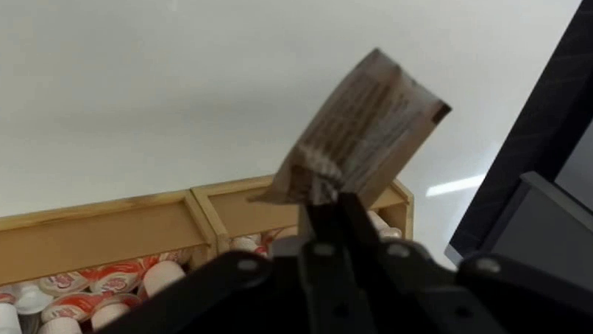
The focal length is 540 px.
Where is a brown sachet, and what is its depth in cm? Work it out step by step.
Position in the image: (361, 128)
Edge pixels: (306, 203), (411, 77)
Apparent size = √((411 − 306)² + (203 − 77)²) = 164 px
True size ≈ 4.7 cm
Depth = focal length × true size ÷ apparent size = 540 × 4.7 ÷ 164 = 15.5 cm
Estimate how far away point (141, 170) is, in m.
0.35
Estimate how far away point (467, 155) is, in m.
0.49
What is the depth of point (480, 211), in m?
2.41
